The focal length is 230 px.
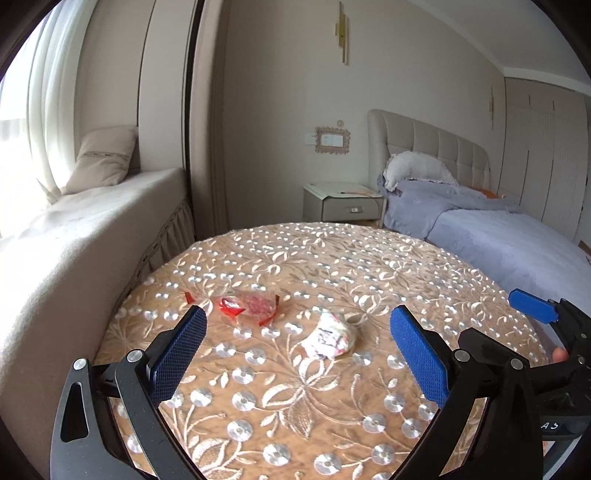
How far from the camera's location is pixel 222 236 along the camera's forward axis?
0.528 meters

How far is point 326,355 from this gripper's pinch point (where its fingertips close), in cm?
14.2

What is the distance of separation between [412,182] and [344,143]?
581 mm

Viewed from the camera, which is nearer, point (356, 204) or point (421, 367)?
point (421, 367)

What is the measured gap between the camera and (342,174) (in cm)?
165.0

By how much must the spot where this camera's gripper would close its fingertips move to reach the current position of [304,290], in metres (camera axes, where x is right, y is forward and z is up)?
(0.013, 0.239, -0.036)

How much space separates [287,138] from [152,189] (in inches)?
42.97

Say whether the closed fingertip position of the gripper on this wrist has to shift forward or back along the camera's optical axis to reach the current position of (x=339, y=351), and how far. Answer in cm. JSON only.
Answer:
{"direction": "forward", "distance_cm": 10.4}

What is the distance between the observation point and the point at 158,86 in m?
0.740

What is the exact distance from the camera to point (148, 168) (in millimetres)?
911

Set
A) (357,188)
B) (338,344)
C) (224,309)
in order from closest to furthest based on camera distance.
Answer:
(338,344), (224,309), (357,188)

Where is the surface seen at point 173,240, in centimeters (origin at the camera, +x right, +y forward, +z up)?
(-42.2, 69.8, 2.0)

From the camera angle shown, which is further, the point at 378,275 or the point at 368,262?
the point at 368,262

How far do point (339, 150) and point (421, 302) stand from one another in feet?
4.813

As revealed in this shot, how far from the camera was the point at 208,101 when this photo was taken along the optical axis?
0.793 metres

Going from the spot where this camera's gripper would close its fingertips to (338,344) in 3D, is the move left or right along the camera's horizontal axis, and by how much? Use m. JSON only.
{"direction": "right", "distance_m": 0.048}

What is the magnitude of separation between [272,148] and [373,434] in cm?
154.9

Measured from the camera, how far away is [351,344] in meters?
0.246

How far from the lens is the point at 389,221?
4.543 feet

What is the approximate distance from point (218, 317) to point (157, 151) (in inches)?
39.25

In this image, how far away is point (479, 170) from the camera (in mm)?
1886

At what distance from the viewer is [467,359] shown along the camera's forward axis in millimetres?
58

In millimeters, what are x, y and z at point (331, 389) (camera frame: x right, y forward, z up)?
(38, 211, -155)

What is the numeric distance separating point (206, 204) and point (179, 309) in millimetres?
791

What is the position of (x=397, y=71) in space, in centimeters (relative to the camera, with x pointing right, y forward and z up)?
(83.9, 133.7, 146.0)

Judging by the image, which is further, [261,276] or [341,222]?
[341,222]

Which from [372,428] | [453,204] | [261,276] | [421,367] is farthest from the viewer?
[453,204]
